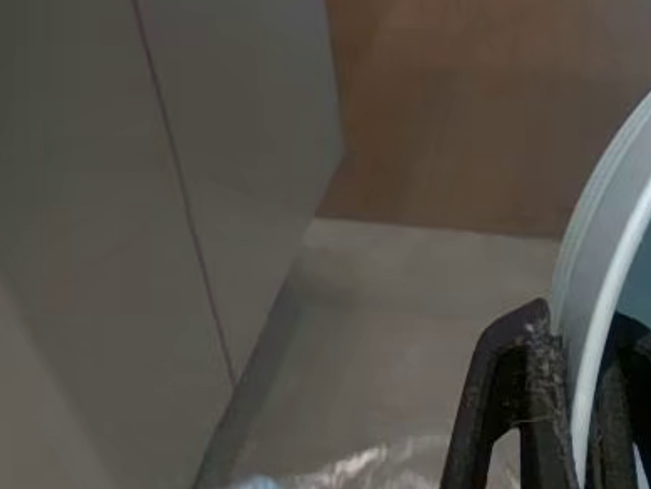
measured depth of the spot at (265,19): 91.9 cm.
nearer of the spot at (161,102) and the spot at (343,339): The spot at (161,102).
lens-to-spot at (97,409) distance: 70.8 cm.
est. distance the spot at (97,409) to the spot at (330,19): 96.8 cm.
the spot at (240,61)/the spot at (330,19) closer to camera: The spot at (240,61).
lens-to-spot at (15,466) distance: 62.4 cm.
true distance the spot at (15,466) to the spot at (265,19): 44.0 cm.
